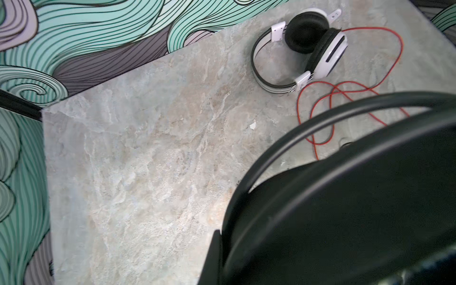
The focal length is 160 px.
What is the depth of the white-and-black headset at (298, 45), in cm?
37.9
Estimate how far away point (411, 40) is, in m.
0.43
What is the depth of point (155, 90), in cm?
46.5
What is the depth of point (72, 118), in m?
0.47
